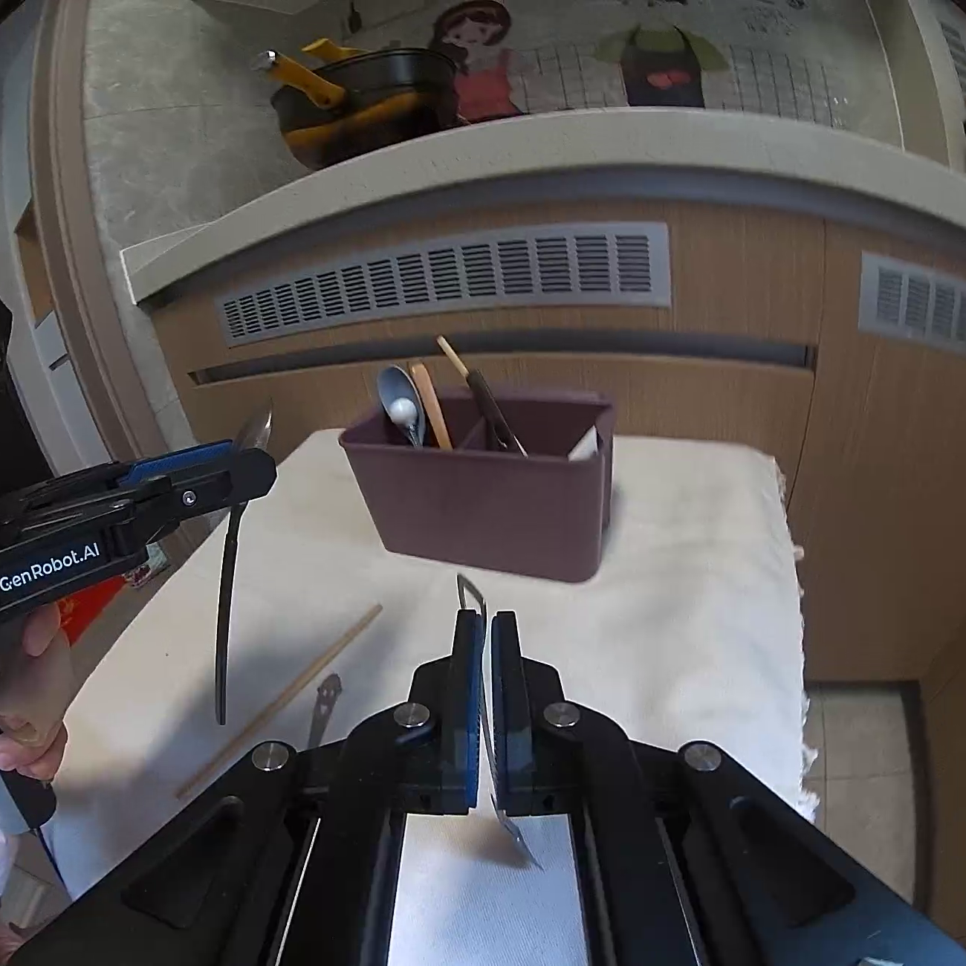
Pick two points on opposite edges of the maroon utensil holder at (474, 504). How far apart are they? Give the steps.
True size ≈ 11.6 cm
Edges: (470, 566), (478, 410)
Size in the image = √((478 - 470)² + (566 - 410)²) = 156 px
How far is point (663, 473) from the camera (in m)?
0.397
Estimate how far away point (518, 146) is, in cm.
30.2
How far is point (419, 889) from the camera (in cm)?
16.1
